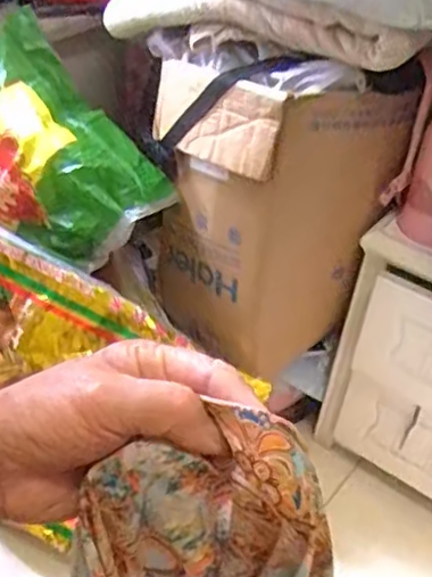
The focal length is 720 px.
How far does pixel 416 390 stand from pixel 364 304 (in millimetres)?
148

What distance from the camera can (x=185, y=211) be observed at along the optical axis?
1.06m

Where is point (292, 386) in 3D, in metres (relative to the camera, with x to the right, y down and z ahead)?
(0.128, 0.167, 1.243)

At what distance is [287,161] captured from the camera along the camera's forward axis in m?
0.95

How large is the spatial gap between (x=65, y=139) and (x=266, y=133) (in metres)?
0.30

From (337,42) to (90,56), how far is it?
62.4cm

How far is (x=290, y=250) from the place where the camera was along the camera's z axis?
1036 mm

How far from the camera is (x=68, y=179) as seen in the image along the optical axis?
1036mm

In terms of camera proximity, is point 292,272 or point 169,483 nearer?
point 169,483

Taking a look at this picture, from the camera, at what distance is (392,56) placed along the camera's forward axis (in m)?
0.87

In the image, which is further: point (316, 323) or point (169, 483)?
point (316, 323)

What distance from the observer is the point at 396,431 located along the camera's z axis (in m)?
1.19

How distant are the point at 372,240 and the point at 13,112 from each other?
58.1 cm

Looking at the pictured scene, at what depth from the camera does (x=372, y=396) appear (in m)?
1.18

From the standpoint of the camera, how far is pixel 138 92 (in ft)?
4.57

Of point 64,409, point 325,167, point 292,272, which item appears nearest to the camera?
point 64,409

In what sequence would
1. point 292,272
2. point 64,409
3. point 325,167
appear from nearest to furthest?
1. point 64,409
2. point 325,167
3. point 292,272

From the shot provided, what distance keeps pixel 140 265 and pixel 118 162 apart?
331 mm

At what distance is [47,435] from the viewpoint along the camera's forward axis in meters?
0.30

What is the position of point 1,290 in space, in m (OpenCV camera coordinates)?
(-0.337, 0.004, 1.093)

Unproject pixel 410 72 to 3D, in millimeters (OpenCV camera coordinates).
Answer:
(232, -260, 897)

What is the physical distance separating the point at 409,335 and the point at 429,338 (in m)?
0.03
